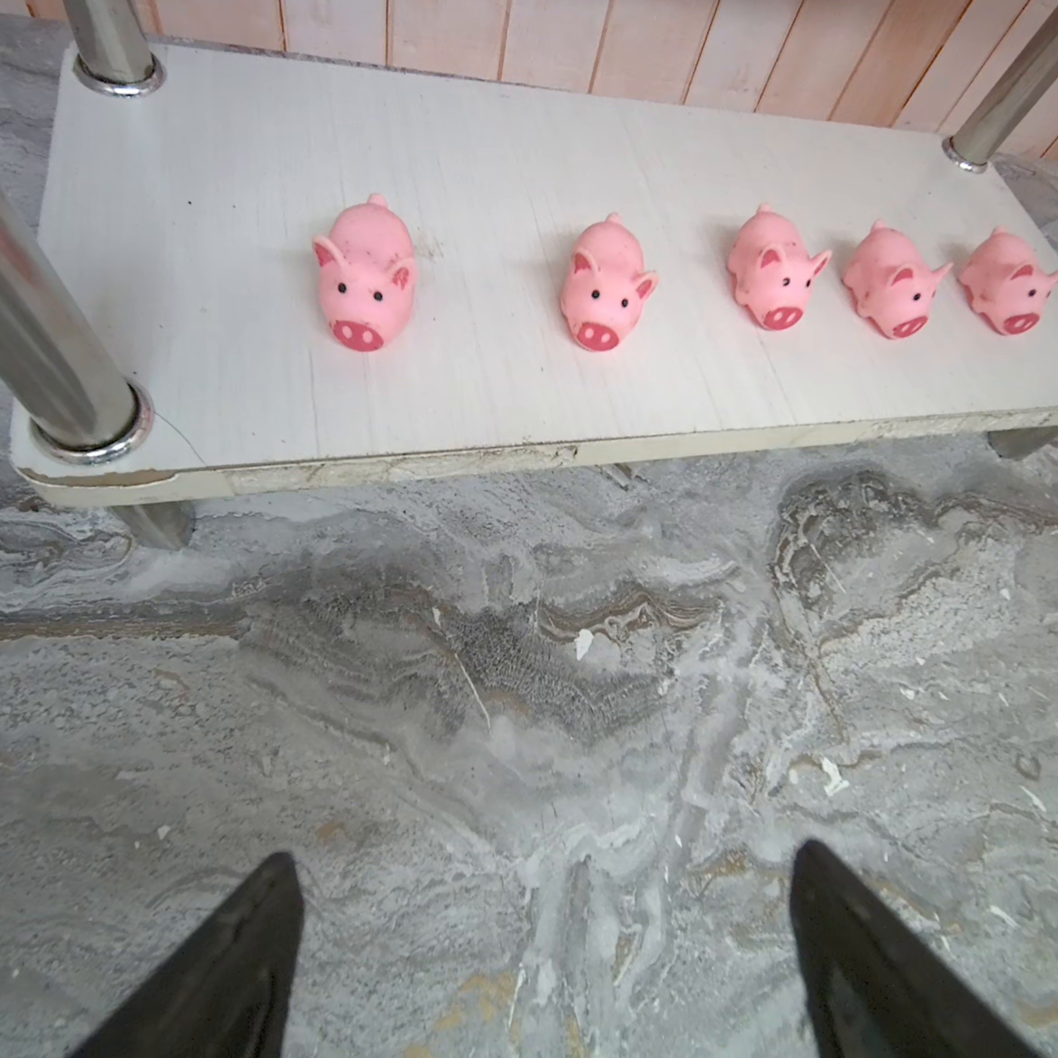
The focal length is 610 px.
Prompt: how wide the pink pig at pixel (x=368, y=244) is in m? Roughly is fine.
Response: In reality, the pink pig at pixel (x=368, y=244) is 0.03 metres wide.

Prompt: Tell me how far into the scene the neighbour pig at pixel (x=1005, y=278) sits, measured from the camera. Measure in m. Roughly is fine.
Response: The camera depth at the neighbour pig at pixel (x=1005, y=278) is 0.29 metres.

